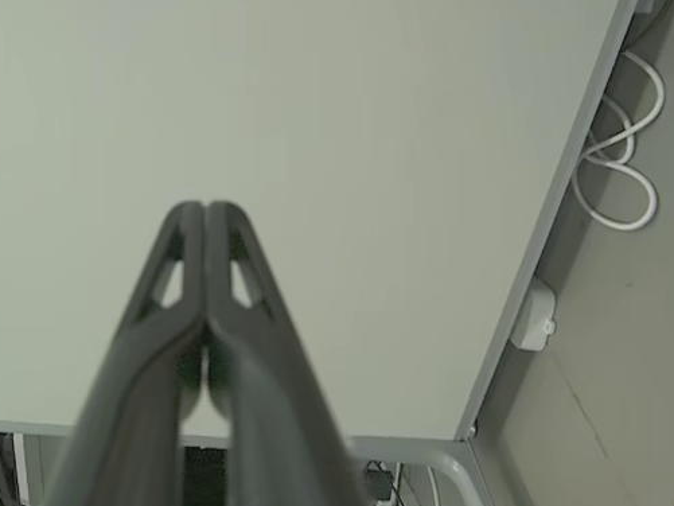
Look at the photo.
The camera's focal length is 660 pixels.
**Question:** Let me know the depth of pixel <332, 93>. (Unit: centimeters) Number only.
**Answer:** 73.1

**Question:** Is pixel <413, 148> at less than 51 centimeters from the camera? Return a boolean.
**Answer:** false

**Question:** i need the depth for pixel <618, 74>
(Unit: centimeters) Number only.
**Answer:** 85.7

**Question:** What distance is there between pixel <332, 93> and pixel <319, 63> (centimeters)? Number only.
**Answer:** 3.9

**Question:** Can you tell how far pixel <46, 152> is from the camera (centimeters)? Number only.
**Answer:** 70.9

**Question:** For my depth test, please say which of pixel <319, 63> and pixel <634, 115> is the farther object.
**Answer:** pixel <634, 115>

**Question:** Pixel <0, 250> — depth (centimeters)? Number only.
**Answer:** 77.2

